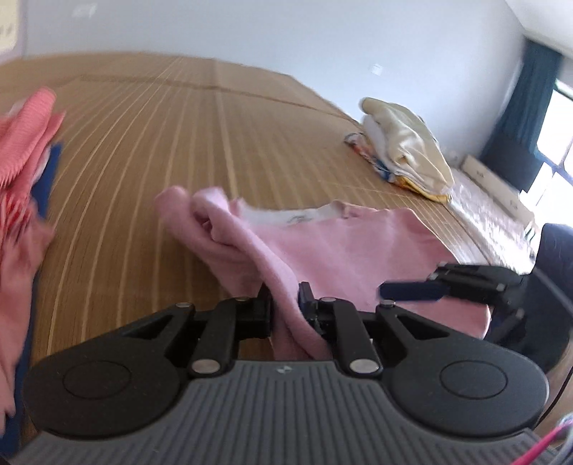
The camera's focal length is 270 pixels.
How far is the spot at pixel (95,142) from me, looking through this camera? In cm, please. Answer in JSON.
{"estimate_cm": 30.7}
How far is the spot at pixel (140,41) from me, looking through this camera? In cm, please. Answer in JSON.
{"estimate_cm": 115.3}
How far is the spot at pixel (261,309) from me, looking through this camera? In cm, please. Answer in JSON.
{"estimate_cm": 10.0}
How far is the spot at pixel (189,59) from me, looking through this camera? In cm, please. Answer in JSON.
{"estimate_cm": 111.3}
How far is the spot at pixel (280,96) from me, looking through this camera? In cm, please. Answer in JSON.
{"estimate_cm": 87.4}
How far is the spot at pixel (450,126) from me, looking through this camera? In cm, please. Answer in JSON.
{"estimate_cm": 219.6}
